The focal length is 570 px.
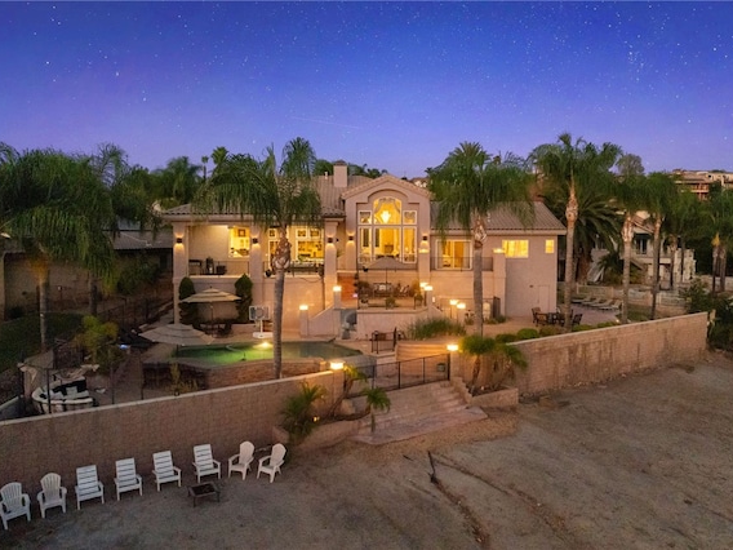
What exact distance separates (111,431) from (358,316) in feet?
42.8

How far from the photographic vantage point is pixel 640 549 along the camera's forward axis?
38.7ft

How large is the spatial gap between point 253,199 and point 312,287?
11.1m

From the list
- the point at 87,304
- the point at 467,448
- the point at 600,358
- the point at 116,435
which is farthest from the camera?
the point at 87,304

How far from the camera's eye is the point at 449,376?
19.7 metres

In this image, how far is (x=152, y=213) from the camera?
1290 inches

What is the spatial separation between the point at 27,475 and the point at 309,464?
6.42 metres

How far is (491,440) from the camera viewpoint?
16.7m

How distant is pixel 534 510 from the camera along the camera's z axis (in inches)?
518

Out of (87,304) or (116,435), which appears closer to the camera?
(116,435)

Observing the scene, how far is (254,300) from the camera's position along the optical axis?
91.1 ft

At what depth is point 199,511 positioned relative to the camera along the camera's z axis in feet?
40.6

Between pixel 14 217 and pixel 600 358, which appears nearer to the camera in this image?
pixel 14 217

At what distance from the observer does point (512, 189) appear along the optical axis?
72.0 feet

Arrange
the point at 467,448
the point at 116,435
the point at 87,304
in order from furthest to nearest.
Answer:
1. the point at 87,304
2. the point at 467,448
3. the point at 116,435

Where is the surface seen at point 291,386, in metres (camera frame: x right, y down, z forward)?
(-2.15, 3.18, 16.19)

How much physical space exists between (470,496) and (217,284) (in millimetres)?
17850

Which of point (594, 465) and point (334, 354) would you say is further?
point (334, 354)

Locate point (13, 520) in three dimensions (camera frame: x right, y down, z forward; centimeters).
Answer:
(-735, 512, 1197)

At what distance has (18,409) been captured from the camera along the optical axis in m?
15.2

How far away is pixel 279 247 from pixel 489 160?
9.05 m

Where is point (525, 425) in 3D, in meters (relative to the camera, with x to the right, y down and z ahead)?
(5.14, 4.85, 18.19)

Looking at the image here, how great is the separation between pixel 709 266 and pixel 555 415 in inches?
2058
